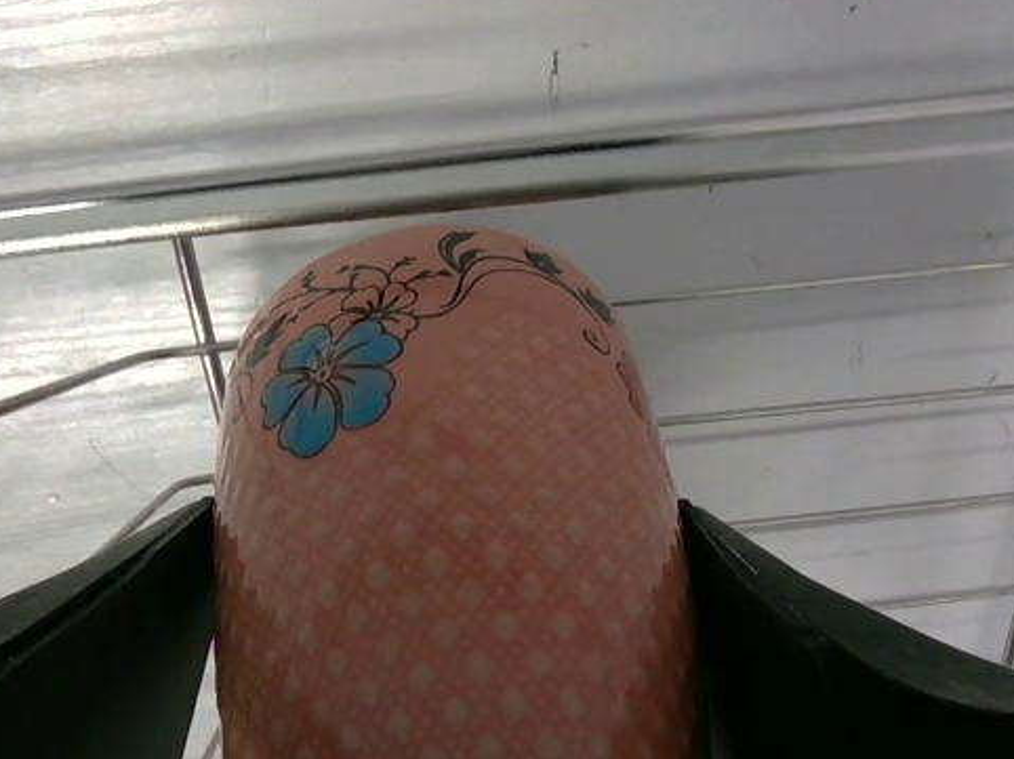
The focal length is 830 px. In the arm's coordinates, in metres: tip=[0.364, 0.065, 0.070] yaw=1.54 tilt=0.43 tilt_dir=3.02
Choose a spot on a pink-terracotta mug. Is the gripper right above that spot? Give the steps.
Pink-terracotta mug: pixel (447, 614)
Going straight down, the gripper lands at: (444, 388)
Gap right in the image ≈ 0.000 m
Gap up in the image ≈ 0.022 m (measured in the arm's xy plane; from this camera angle, the point appears below the landing spot)
Image right, in the arm's axes = (cos(yaw), sin(yaw)) = (cos(1.54), sin(1.54)) = (0.031, 1.000)
Image up, in the arm's axes = (-sin(yaw), cos(yaw)) = (-1.000, 0.031)
Move = gap right × image right + gap up × image up = 0.000 × (0.031, 1.000) + 0.022 × (-1.000, 0.031) = (-0.022, 0.001) m
Target = tip + move = (0.364, 0.065) + (-0.022, 0.001) = (0.342, 0.066) m
Length of the move = √((-0.022)² + 0.001²) = 0.022 m
Lined up (within 0.02 m)? 0.022 ≥ 0.02, so no
